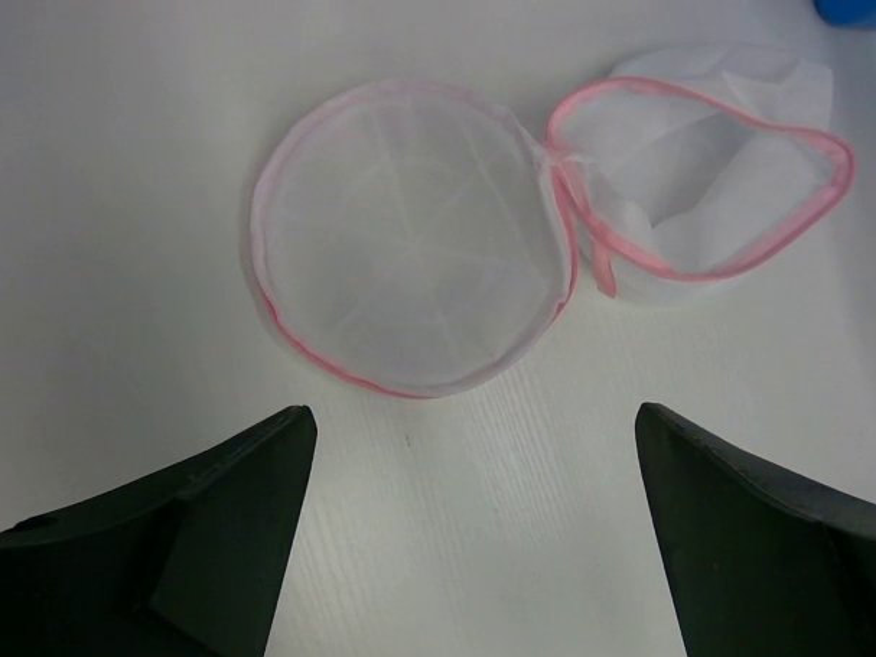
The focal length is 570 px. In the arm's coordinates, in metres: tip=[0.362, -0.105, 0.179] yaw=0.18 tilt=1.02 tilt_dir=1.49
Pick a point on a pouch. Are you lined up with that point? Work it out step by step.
Pouch: at (707, 189)
Spot straight below the gripper: (362, 411)
Gap right in the image ~ 0.210 m
Gap up in the image ~ 0.138 m
Image right, in the arm's axes = (cos(yaw), sin(yaw)) = (cos(0.18), sin(0.18)) = (0.984, 0.179)
Image up, in the arm's axes = (-sin(yaw), cos(yaw)) = (-0.179, 0.984)
Move = gap right * image right + gap up * image up = 0.210 * (0.984, 0.179) + 0.138 * (-0.179, 0.984) = (0.182, 0.173) m
New position = tip + move = (0.362, -0.105) + (0.182, 0.173) = (0.544, 0.068) m
Distance to move = sqrt(0.182**2 + 0.173**2) = 0.251 m
Lined up (within 0.02 m)? 0.251 >= 0.02, so no
